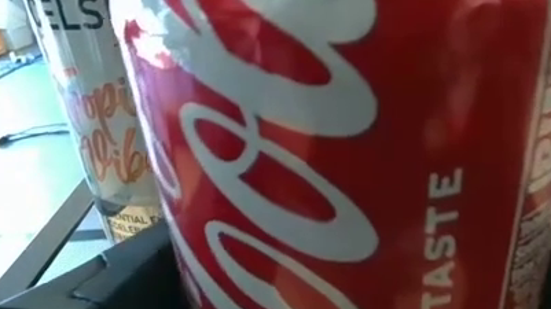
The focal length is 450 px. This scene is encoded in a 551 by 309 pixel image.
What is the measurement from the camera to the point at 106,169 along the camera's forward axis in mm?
123

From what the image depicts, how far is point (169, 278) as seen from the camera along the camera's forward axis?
80 millimetres

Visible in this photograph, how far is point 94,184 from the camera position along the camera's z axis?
5.14 inches

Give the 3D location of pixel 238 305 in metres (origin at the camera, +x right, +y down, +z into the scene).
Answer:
(-0.005, 0.021, 0.064)

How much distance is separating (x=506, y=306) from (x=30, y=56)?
5.302 m

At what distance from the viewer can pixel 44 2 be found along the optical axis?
10.3cm

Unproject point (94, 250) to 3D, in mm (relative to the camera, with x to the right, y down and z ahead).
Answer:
(-55, 29, 142)

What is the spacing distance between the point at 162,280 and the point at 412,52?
57mm

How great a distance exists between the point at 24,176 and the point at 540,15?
283.3cm

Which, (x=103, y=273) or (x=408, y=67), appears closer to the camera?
(x=408, y=67)

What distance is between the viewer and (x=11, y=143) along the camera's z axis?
2927 mm

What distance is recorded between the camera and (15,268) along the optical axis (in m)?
0.130

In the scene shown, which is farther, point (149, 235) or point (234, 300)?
point (149, 235)

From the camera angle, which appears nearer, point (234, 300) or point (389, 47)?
point (389, 47)

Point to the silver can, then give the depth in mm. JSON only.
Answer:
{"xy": [92, 62], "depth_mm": 106}

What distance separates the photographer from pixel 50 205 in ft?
7.354

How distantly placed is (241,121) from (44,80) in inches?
176.20

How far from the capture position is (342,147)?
0.159 feet

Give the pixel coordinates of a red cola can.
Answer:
(352, 133)
